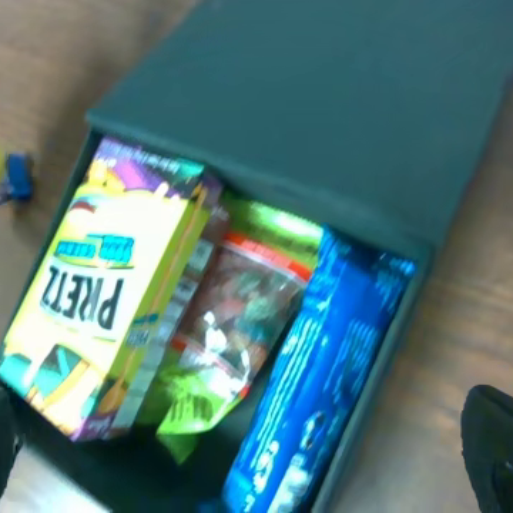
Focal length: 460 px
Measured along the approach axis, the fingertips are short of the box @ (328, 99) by 18.3 centimetres.
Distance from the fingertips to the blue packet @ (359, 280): 16.1 centimetres.
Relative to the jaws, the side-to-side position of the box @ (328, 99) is 5.0 centimetres to the right.
